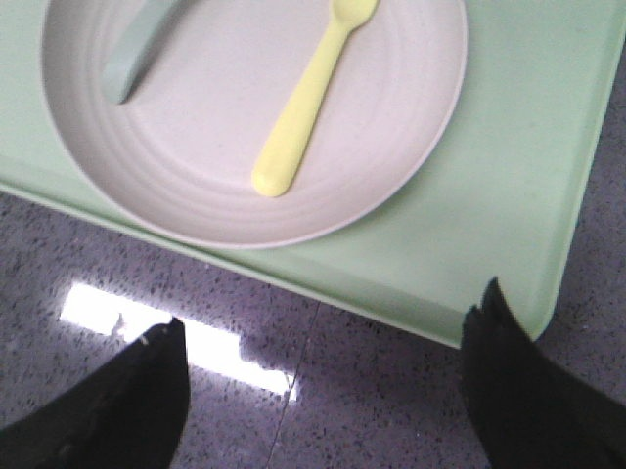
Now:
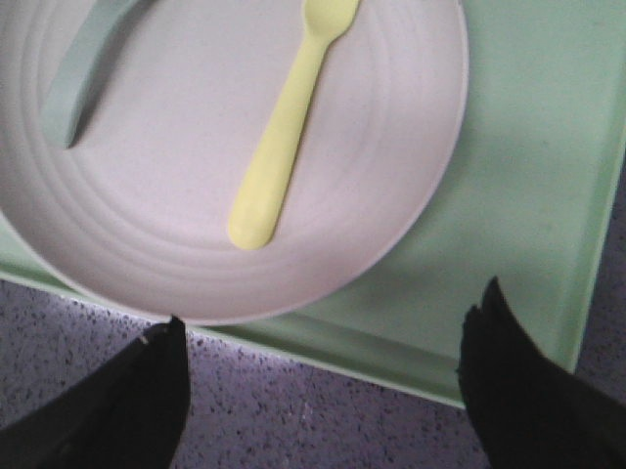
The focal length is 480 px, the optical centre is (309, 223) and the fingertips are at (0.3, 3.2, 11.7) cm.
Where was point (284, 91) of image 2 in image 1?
[309, 66]
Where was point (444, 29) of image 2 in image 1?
[448, 21]
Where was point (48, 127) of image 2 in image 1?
[106, 85]
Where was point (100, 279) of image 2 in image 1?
[140, 208]
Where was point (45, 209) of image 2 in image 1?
[98, 150]
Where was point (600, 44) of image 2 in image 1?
[582, 46]
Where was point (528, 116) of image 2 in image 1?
[517, 102]
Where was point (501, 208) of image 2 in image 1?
[491, 177]
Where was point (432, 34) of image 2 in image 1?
[438, 25]
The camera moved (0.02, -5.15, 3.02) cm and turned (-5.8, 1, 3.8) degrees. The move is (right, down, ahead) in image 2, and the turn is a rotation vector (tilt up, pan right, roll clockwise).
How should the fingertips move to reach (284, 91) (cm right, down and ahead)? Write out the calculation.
Match in image 1: (309, 66)
Lens distortion: small
With the camera's turn undone = (309, 66) rotated by (5.8, -1, -3.8) degrees = (288, 11)
Shift in y = 11 - 91 = -80 px
Pixels from centre = 11 - 223 = -212 px
Depth = (focal length × move down - pixels from centre × move ahead) / shift = (480 × (-5.15) - (-212) × 3.02) / (-80) = (-2472 - (-640.24)) / (-80) = -1831.76 / (-80) = 22.9 cm
Right of the camera = (x - centre x) × depth / focal length = (284 - 309) × 22.9 / 480 = -1.2 cm
Down from the camera = (y - centre y) × depth / focal length = (91 - 223) × 22.9 / 480 = -6.3 cm
From the fingertips = (right, down, depth) - fingertips = (-1.2, -6.3, 22.9) - (0.3, 3.2, 11.7) = (-1.5, -9.5, 11.2) cm
Would the fingertips close on that exact spot? no
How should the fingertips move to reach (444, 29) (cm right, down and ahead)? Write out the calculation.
Match in image 1: (448, 21)
Lens distortion: small
With the camera's turn undone = (448, 21) rotated by (5.8, -1, -3.8) degrees = (430, -47)
Shift in y = -47 - 29 = -76 px
Pixels from centre = -47 - 223 = -270 px
Depth = (focal length × move down - pixels from centre × move ahead) / shift = (480 × (-5.15) - (-270) × 3.02) / (-76) = (-2472 - (-815.4)) / (-76) = -1656.6 / (-76) = 21.8 cm
Right of the camera ≈ 6.0 cm
Down from the camera ≈ -8.7 cm
From the fingertips = (right, down, depth) - fingertips = (6.0, -8.7, 21.8) - (0.3, 3.2, 11.7) = (5.7, -11.9, 10.1) cm
Would the fingertips close on that exact spot? no
